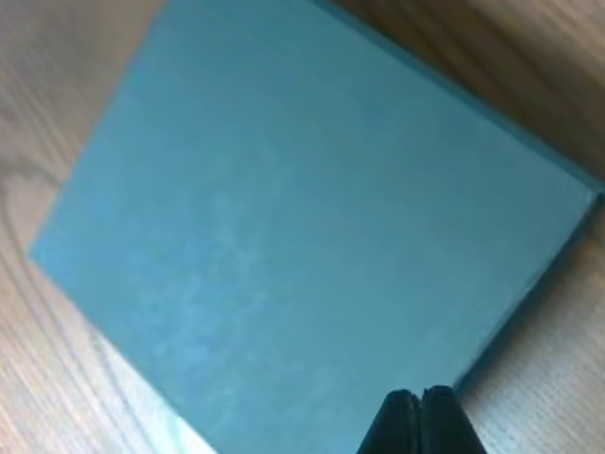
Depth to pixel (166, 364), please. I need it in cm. Approx. 27.6 centimeters
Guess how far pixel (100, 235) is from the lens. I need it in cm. Approx. 29.5 centimeters
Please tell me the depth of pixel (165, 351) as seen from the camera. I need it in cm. Approx. 27.6 centimeters
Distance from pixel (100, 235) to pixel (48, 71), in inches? Approx. 7.6 inches
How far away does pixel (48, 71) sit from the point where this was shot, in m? Approx. 0.434 meters
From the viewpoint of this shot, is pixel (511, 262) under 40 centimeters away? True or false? True
